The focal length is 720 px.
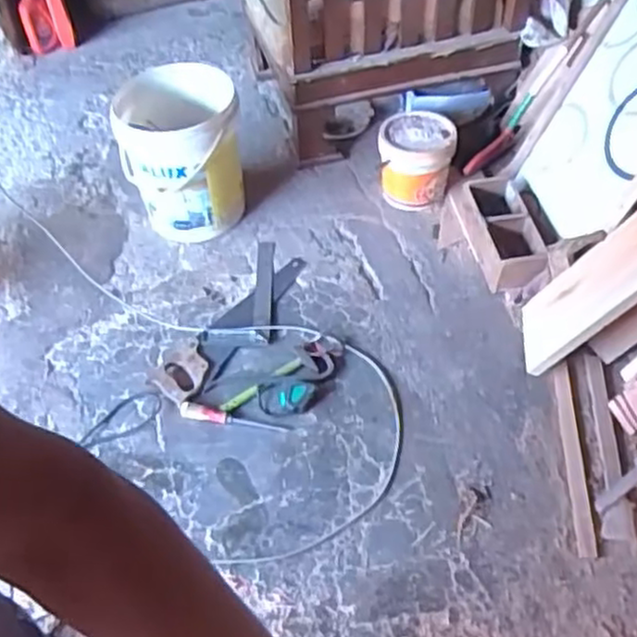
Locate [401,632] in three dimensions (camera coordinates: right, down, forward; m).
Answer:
(0.143, 0.544, 1.258)

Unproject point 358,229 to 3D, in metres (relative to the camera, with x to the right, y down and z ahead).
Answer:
(0.108, -0.240, 1.929)

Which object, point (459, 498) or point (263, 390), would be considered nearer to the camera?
point (459, 498)

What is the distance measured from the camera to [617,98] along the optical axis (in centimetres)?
175.1

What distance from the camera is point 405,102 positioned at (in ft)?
7.014

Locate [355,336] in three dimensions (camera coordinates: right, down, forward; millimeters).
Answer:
(87, 42, 1686)

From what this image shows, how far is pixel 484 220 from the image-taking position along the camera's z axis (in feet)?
5.914

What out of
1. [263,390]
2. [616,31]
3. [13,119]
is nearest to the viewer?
[263,390]

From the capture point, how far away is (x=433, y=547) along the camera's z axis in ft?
4.434

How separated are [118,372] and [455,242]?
899 mm

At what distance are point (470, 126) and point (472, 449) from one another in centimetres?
111.5

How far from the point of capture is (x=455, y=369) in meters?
1.628

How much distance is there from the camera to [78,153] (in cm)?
217.1

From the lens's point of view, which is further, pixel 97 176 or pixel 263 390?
pixel 97 176

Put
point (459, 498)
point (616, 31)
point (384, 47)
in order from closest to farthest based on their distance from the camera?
point (459, 498) < point (616, 31) < point (384, 47)

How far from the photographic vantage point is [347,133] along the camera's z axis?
2123mm

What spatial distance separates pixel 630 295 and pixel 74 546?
1.270 m

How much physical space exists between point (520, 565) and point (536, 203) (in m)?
0.963

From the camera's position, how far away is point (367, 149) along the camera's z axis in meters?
2.053

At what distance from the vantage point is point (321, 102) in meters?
1.907

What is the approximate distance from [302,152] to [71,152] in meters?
0.707

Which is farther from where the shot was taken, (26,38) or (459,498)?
(26,38)

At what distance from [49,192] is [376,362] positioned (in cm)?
113.4
